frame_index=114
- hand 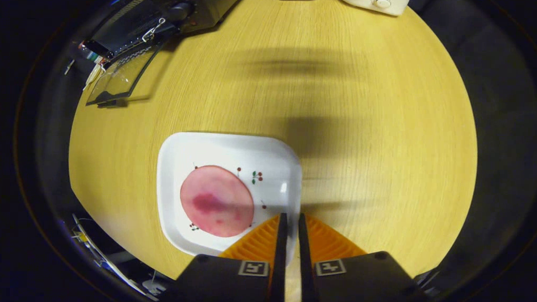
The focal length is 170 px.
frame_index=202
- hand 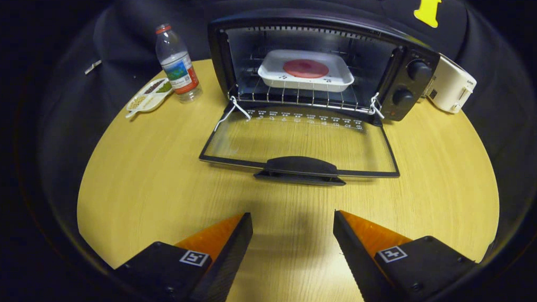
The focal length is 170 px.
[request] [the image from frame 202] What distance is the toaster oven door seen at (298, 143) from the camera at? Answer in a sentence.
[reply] From where the picture was taken, the toaster oven door seen at (298, 143) is about 260 millimetres away.
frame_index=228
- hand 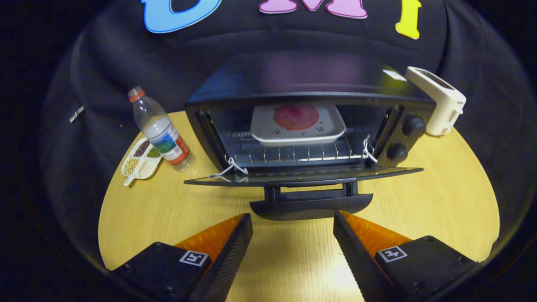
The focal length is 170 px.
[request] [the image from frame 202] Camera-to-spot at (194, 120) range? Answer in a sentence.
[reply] The z-distance from the camera to the spot at (194, 120) is 318 millimetres.
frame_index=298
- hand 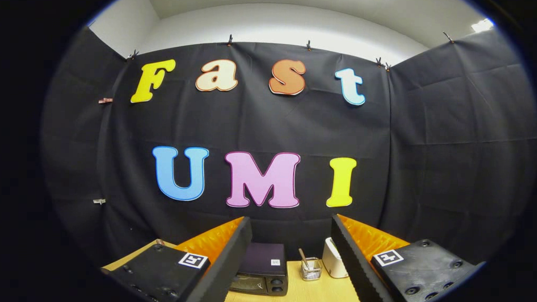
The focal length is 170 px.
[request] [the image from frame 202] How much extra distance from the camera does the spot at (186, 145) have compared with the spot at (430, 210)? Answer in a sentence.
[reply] Taking the spot at (430, 210) as the reference, the spot at (186, 145) is farther away by 122 millimetres.
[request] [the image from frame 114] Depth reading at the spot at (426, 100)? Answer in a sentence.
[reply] The camera sees the spot at (426, 100) at a depth of 129 millimetres.
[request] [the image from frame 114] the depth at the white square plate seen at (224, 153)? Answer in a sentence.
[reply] The distance between the lens and the white square plate seen at (224, 153) is 166 millimetres.
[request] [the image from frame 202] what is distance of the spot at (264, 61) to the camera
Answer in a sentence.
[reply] The camera sees the spot at (264, 61) at a depth of 288 millimetres.
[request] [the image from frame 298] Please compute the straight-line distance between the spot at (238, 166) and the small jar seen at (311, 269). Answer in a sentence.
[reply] distance from the spot at (238, 166) to the small jar seen at (311, 269) is roughly 631 millimetres
